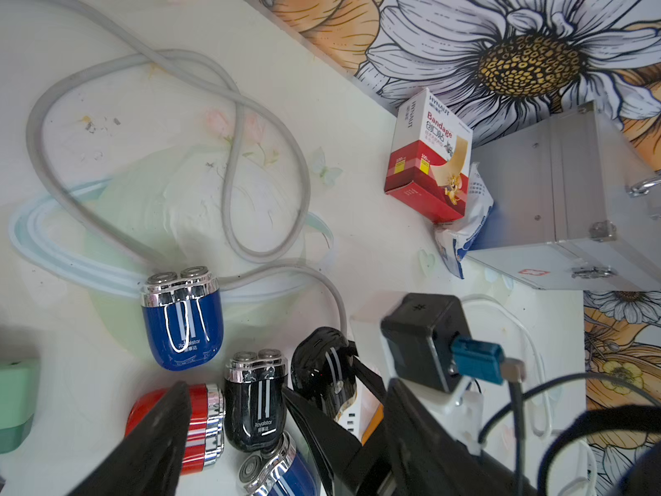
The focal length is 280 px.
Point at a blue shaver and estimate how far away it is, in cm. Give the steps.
Pixel: (182, 320)
Edges: (175, 273), (194, 367)
Size in pixels = √((194 - 175)² + (367 - 273)²) = 96 px
Physical size ≈ 6.9 cm
Distance from the camera = focal length · physical size / size in pixels = 280 · 6.9 / 96 = 20.1 cm
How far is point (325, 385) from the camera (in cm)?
22.0
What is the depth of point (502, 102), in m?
0.375
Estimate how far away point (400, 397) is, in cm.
8.5
